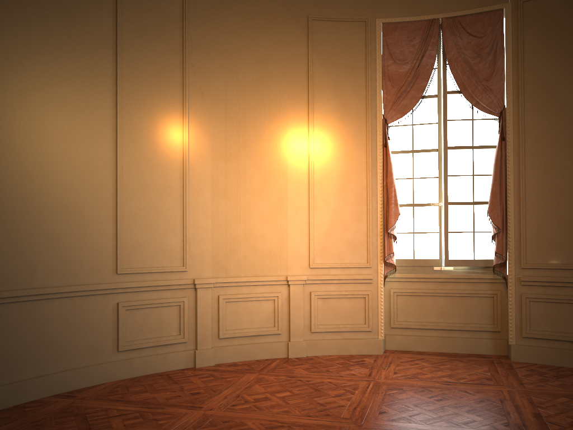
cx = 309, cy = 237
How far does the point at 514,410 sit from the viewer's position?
3.64 m

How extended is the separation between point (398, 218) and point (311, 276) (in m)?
1.14

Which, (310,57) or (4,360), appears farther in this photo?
(310,57)

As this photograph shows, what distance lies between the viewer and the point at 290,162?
5471mm

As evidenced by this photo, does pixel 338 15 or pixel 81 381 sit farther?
pixel 338 15

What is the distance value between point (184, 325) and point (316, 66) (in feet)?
10.3

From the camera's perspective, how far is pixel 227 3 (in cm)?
527

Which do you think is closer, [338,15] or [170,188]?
[170,188]

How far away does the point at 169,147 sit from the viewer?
4.92 m

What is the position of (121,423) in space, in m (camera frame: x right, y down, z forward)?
(-1.30, 1.28, 3.43)

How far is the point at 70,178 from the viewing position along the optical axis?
14.0ft

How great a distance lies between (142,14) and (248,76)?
3.88 feet

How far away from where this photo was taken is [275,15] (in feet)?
17.9

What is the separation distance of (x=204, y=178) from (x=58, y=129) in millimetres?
1425

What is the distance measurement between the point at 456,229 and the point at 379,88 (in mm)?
1803

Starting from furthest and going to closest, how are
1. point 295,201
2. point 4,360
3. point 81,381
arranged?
point 295,201 > point 81,381 > point 4,360

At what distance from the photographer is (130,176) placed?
184 inches

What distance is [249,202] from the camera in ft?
17.5

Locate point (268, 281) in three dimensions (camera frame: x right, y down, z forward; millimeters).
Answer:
(-444, 469, 5363)

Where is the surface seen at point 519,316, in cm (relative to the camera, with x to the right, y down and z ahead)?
(218, 81, 517)

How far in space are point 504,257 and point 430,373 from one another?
147 centimetres

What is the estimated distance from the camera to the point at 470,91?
5356 millimetres

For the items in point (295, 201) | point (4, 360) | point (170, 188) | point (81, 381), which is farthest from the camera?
point (295, 201)
